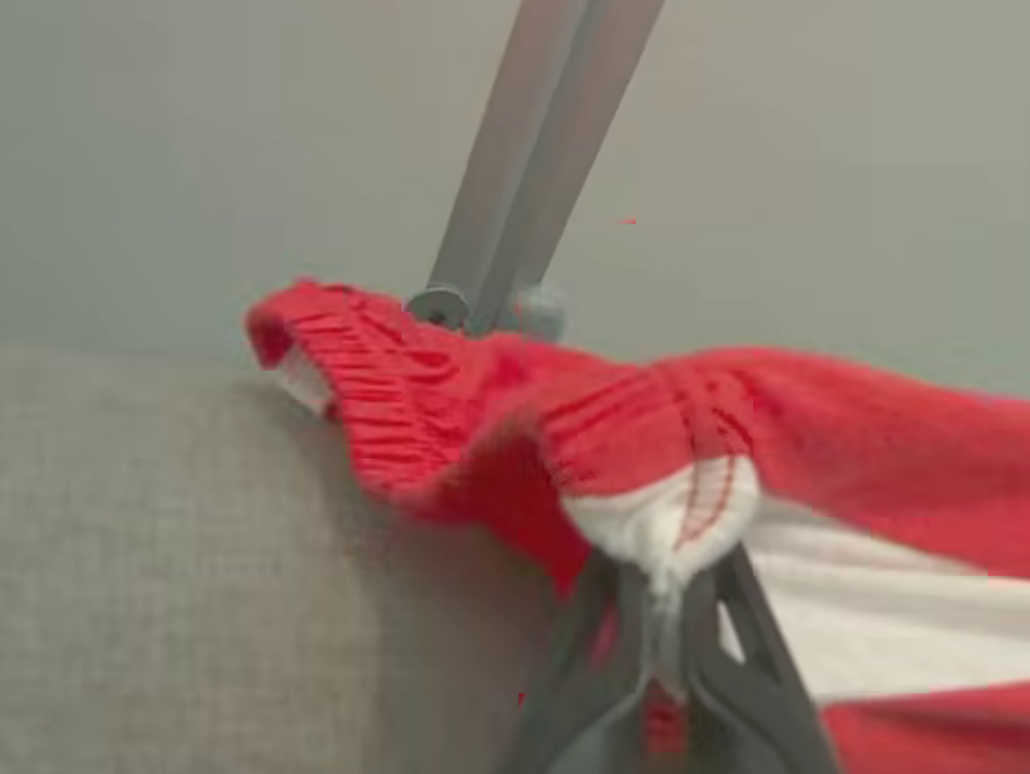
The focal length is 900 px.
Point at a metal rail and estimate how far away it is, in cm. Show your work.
Pixel: (563, 76)
Endpoints: (496, 68), (615, 111)
Size in the image = √((615 − 496)² + (111 − 68)²) = 127 px
True size ≈ 5.7 cm
Depth = focal length × true size ÷ size in the image = 900 × 5.7 ÷ 127 = 40.4 cm
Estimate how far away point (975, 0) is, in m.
0.425
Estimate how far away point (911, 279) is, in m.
0.546
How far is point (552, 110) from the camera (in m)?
0.401
